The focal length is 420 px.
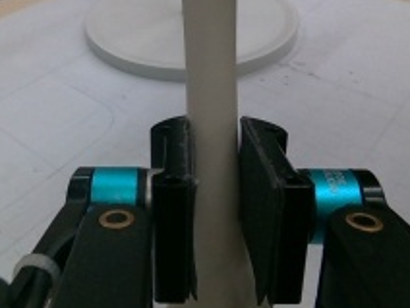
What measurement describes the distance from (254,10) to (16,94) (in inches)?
9.36

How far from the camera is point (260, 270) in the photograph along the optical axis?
0.084m

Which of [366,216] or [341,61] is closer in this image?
[366,216]

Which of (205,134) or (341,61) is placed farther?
(341,61)

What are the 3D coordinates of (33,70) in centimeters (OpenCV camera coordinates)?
(-14.9, -7.2, 35.3)

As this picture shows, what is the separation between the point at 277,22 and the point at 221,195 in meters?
0.334

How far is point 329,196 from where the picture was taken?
8.0 centimetres

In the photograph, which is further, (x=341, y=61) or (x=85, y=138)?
(x=341, y=61)

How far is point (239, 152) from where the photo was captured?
0.099 m

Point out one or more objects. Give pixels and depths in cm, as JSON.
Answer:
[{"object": "beige spatula", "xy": [211, 47], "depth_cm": 9.4}]

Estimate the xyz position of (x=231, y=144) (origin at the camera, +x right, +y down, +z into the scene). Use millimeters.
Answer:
(6, -2, 96)

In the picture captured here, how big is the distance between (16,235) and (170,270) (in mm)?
186

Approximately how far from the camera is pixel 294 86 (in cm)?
34.1

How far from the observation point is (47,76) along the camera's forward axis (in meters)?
0.346

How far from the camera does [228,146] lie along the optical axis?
96 millimetres

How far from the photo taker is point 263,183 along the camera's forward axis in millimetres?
82

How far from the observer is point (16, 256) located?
0.222 meters

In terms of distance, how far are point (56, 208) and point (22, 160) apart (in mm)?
53
